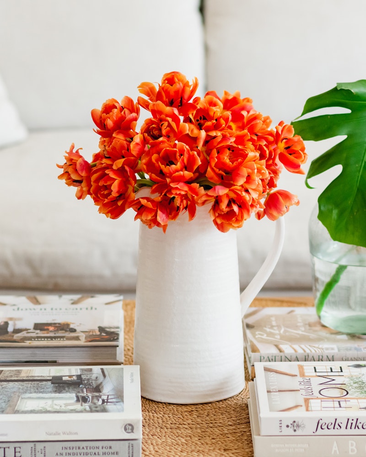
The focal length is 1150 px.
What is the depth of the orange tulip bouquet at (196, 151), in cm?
148.7
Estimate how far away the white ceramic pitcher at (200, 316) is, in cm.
155.1
